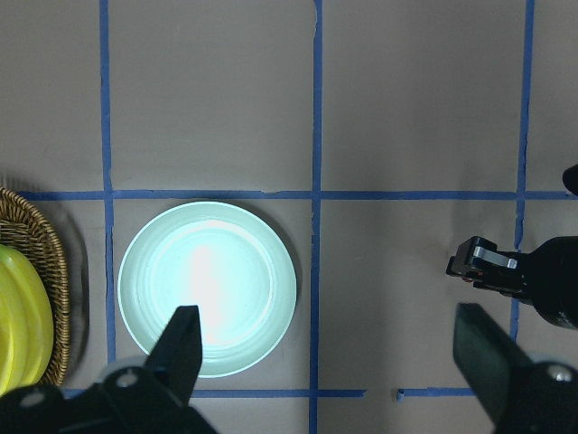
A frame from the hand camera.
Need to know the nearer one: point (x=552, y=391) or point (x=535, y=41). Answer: Of the two, point (x=552, y=391) and point (x=535, y=41), the one nearest the camera is point (x=552, y=391).
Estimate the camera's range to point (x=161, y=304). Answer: From the viewpoint of this photo, point (x=161, y=304) is 0.485 m away.
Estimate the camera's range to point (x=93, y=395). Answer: Seen from the camera, point (x=93, y=395) lies at a depth of 0.097 m.
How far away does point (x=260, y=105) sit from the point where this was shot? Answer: The camera sees point (x=260, y=105) at a depth of 0.479 m.
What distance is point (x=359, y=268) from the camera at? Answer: The camera sees point (x=359, y=268) at a depth of 0.495 m.
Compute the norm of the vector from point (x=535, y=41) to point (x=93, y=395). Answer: The actual distance between point (x=535, y=41) and point (x=93, y=395) is close to 0.553 m.
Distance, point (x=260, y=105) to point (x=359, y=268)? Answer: distance from point (x=260, y=105) to point (x=359, y=268) is roughly 0.220 m
